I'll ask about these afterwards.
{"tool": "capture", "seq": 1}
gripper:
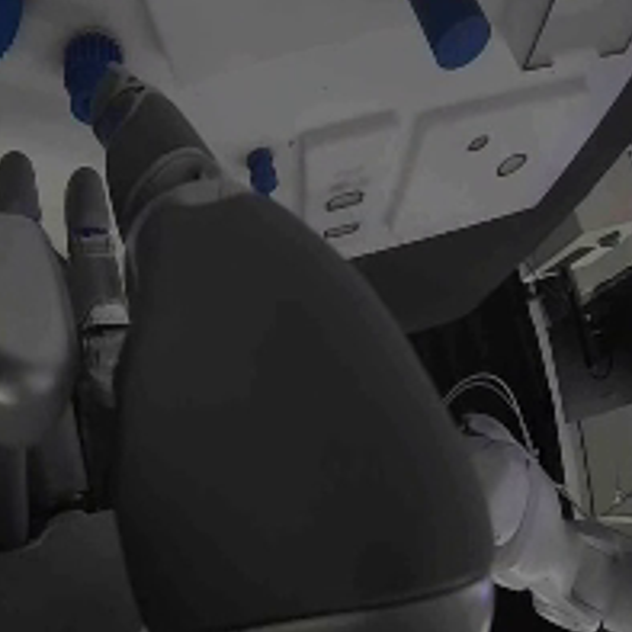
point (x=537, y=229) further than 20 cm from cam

yep

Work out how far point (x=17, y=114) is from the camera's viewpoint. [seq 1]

around 13 cm

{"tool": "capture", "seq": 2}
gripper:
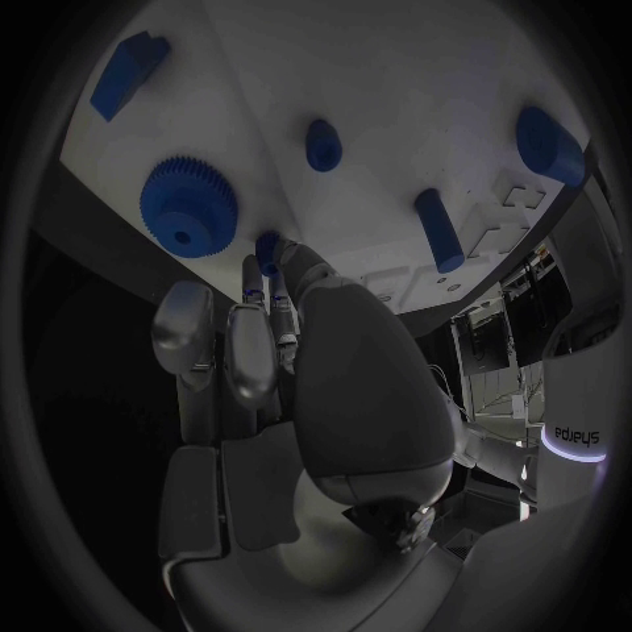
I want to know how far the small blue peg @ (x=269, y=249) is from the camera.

around 12 cm

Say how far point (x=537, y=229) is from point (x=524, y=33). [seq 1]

around 33 cm

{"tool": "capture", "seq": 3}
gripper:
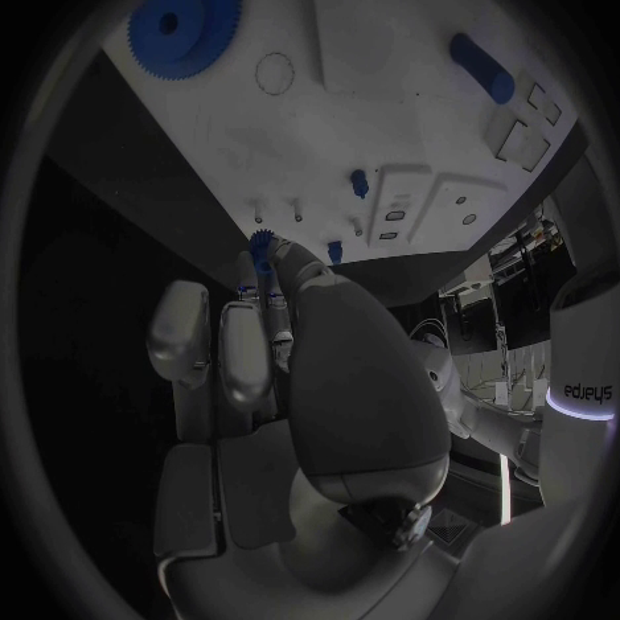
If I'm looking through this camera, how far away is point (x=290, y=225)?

around 20 cm

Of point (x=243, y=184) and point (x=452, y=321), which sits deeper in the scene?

point (x=452, y=321)

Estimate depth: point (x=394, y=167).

around 13 cm

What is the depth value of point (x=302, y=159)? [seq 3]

around 13 cm

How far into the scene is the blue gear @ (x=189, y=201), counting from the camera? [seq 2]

around 7 cm

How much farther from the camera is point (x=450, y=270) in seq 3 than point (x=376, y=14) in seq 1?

22 cm

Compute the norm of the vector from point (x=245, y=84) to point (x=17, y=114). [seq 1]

around 10 cm

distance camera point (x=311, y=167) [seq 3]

around 13 cm

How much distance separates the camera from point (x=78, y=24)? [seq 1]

around 11 cm

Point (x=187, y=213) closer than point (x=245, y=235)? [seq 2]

yep

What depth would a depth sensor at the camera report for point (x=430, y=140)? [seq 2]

around 6 cm

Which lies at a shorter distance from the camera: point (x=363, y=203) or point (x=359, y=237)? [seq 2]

point (x=363, y=203)

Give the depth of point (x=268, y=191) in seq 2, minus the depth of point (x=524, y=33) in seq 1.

-7 cm

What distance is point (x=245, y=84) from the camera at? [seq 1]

around 17 cm

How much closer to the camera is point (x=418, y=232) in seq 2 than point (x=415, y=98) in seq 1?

10 cm

